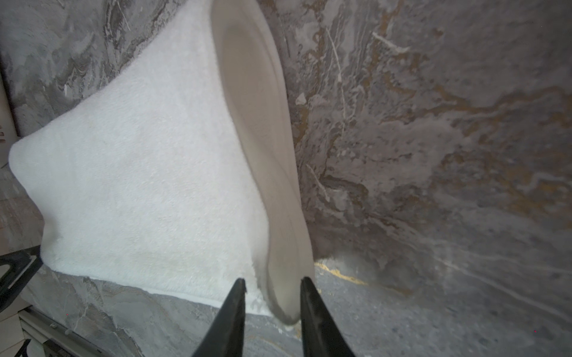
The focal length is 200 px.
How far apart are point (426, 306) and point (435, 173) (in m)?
0.061

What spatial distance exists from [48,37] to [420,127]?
15.09 inches

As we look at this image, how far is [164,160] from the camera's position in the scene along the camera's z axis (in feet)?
0.404

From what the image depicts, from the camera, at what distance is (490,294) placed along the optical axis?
85 millimetres

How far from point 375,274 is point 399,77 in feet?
0.301

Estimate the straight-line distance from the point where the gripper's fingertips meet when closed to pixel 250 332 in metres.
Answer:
0.085

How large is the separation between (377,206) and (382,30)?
77 millimetres

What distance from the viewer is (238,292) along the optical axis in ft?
0.266

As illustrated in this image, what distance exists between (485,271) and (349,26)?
0.389 ft

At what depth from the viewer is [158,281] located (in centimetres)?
16.8

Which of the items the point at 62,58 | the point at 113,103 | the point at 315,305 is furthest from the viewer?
the point at 62,58

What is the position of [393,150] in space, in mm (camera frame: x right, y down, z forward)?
(57, -11, 94)

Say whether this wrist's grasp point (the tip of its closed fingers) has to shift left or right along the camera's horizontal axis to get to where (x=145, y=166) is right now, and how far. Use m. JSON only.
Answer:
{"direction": "left", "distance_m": 0.083}

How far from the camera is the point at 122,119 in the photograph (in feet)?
0.456

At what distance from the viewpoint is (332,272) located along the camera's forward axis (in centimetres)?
11.6

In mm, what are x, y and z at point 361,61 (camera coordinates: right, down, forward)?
(42, -50, 95)

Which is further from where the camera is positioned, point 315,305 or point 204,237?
point 204,237

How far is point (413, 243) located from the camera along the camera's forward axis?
3.75 inches

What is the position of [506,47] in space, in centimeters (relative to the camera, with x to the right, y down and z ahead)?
(8.6, -4.4, 7.4)

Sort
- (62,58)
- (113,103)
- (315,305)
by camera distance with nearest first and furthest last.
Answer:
(315,305) < (113,103) < (62,58)

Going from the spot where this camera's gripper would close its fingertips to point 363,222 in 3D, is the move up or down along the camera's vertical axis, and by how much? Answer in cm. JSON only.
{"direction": "up", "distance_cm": 2.7}

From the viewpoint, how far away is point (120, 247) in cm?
18.2

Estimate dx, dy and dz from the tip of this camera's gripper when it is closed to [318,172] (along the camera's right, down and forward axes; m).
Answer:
(0.026, -0.051, 0.017)

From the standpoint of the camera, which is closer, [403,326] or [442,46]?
[442,46]

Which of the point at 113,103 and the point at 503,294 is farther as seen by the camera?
the point at 113,103

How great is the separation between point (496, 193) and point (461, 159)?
0.68 inches

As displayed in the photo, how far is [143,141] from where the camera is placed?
12.9cm
